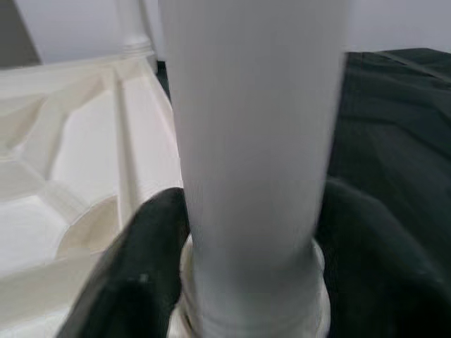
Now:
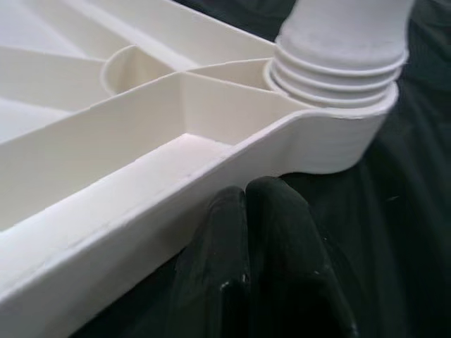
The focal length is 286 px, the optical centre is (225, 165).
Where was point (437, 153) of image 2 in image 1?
out of view
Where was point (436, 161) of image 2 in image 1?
out of view
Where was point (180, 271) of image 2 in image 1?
on the gripper
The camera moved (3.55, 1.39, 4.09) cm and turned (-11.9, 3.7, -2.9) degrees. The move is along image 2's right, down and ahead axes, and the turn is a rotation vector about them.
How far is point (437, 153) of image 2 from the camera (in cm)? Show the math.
Match in image 1: out of view, so can't triangulate
Depth ~ 14.2 cm
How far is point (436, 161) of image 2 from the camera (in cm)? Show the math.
Match in image 1: out of view, so can't triangulate
Depth ~ 13.7 cm
